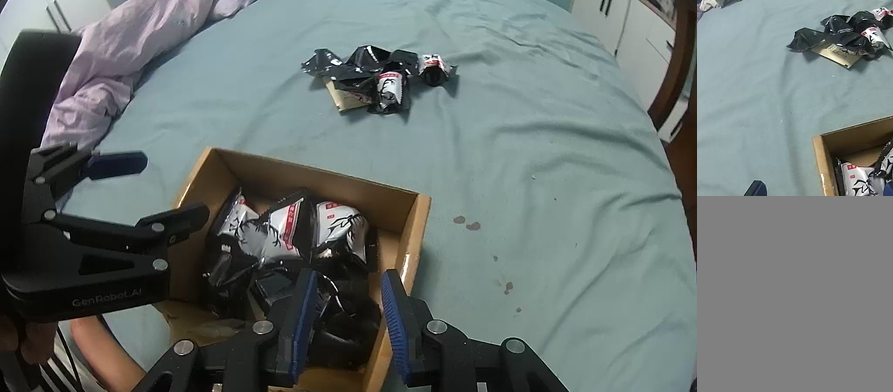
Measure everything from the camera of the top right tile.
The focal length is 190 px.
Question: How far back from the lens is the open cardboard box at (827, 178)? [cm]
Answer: The open cardboard box at (827, 178) sits about 12.4 cm away.

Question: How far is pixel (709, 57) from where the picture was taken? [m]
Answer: About 0.429 m from the camera.

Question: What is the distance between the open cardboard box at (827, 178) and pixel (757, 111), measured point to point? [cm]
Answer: Roughly 17.6 cm in a straight line.

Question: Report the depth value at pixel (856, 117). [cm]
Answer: Roughly 22.5 cm from the viewpoint.

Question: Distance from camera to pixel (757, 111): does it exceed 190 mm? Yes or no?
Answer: yes

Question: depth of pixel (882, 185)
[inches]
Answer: Around 5.9 in.

